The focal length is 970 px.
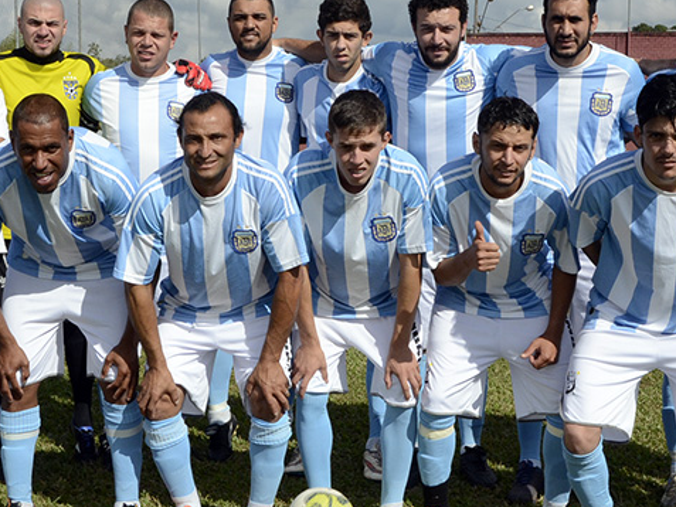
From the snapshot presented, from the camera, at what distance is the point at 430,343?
13.1 feet

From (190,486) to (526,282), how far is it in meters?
1.59

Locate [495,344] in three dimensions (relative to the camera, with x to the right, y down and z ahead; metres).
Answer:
(0.63, 0.37, 3.91)

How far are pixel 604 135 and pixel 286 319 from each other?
1766mm

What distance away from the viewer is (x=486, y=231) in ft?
12.7

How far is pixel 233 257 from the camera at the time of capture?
375 centimetres

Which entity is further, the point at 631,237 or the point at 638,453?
the point at 638,453

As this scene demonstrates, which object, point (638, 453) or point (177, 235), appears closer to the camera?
point (177, 235)

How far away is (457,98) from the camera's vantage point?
4.59m

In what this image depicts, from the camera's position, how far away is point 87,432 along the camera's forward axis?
4.87m

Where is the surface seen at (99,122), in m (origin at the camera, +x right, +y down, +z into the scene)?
(-1.17, -0.64, 4.76)

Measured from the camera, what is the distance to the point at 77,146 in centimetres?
379

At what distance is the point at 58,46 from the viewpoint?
5.02 metres

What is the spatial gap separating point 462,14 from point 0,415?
274 cm

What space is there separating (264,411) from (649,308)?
1529 millimetres

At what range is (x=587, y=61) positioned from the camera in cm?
443

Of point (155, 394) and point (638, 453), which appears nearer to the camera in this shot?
point (155, 394)

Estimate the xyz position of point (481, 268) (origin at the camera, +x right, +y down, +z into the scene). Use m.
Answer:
(0.54, 0.06, 3.64)

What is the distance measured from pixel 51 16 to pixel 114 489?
234 centimetres

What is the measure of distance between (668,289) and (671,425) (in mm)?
1077

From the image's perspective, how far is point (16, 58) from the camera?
491 cm
